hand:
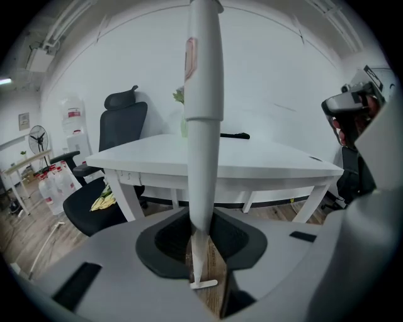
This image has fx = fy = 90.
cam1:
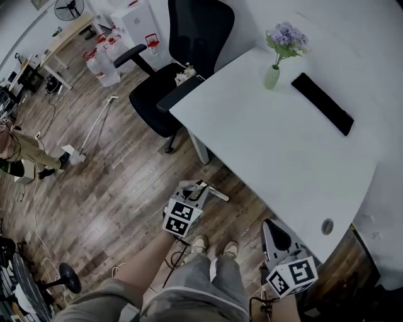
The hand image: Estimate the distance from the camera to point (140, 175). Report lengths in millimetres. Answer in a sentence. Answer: I'd estimate 186 mm.
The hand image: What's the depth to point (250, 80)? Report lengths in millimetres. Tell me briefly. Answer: 548 mm or so.
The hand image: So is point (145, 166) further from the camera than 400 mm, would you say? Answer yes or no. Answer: No.
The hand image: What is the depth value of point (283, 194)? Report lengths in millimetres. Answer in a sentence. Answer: I'd estimate 903 mm.
